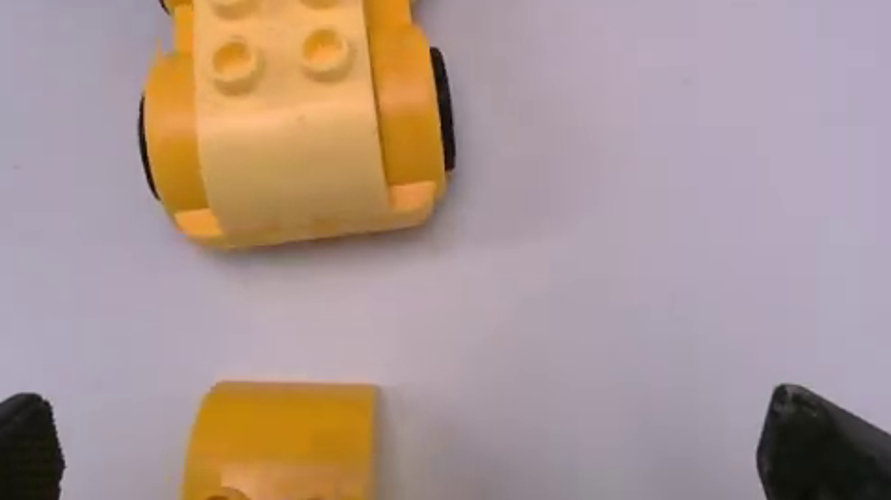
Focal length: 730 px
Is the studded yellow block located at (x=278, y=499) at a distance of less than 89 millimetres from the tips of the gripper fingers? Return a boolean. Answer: true
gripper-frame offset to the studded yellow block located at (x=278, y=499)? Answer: 21 millimetres left, 29 millimetres down, 13 millimetres forward
